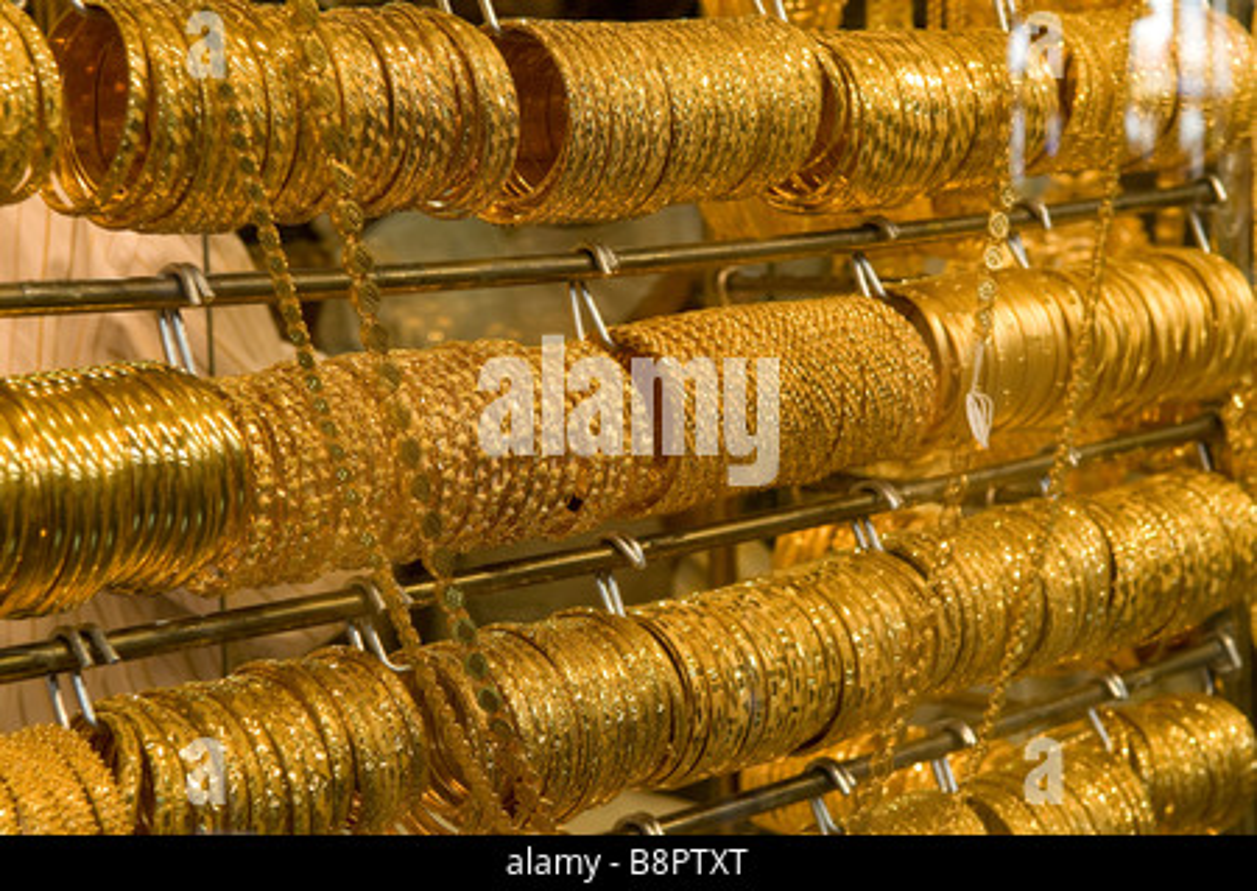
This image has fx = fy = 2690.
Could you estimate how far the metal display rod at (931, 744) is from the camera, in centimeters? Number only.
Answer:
102.1
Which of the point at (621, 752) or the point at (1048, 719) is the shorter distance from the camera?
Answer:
point at (621, 752)
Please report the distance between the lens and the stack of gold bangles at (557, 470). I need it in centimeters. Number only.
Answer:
85.6
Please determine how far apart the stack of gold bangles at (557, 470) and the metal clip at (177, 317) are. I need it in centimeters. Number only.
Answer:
12.9
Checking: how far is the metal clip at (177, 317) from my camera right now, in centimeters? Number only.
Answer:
82.4
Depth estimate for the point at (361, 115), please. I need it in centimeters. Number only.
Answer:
80.1
